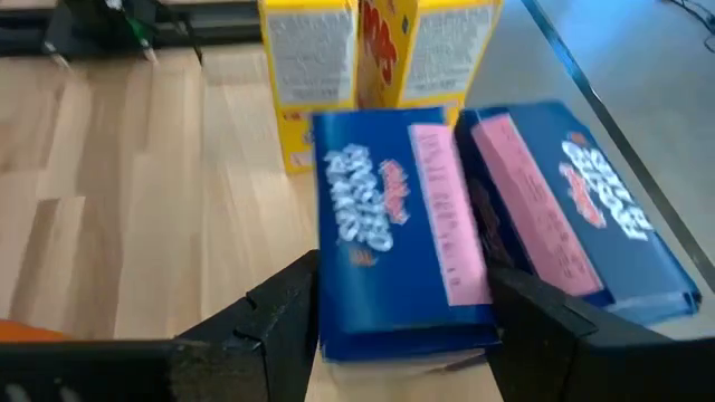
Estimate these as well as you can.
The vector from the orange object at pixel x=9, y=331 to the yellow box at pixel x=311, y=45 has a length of two hundred sixty-three millimetres.
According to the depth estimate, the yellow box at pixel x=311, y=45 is one hundred fifty-one millimetres from the camera.
